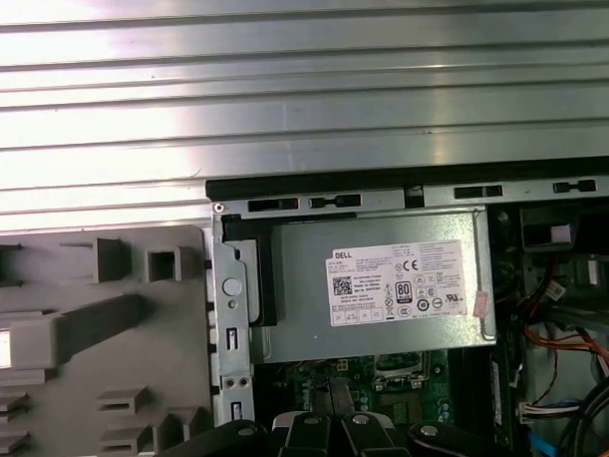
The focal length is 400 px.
less depth (the spot at pixel <508, 428> vs the spot at pixel <574, 121>):
spot at pixel <508, 428>
less depth (the spot at pixel <172, 307> vs the spot at pixel <341, 293>):
spot at pixel <341, 293>
less depth (the spot at pixel <544, 61> vs the spot at pixel <393, 191>):
spot at pixel <393, 191>
